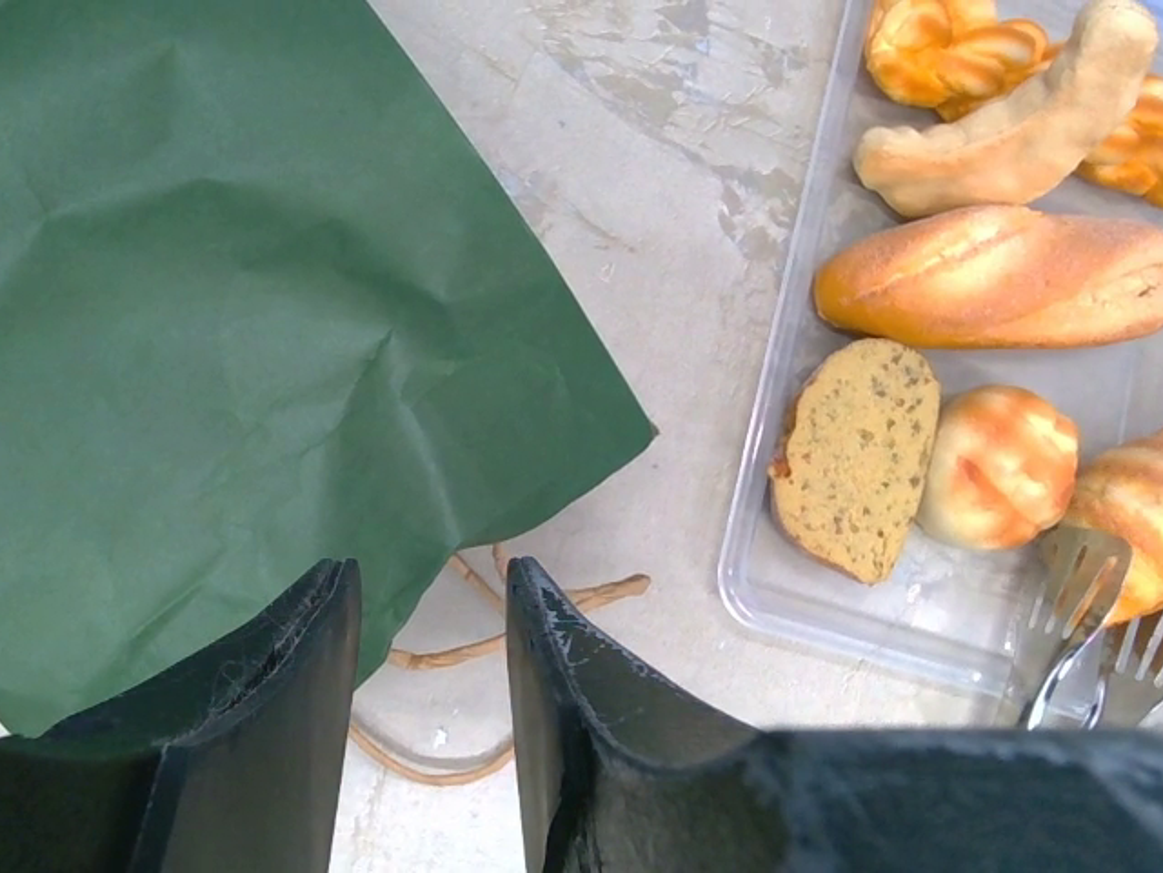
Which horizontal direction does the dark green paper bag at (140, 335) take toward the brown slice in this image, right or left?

Right.

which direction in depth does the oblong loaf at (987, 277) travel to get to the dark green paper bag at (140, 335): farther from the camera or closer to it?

Closer.

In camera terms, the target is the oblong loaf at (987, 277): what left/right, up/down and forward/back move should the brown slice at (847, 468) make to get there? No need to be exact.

Right 0.06 m, up 0.09 m and back 0.01 m.

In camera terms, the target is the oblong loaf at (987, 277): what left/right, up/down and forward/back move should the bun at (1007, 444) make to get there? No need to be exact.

Left 0.01 m, up 0.08 m and back 0.00 m.

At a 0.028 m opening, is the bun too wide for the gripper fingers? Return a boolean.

True

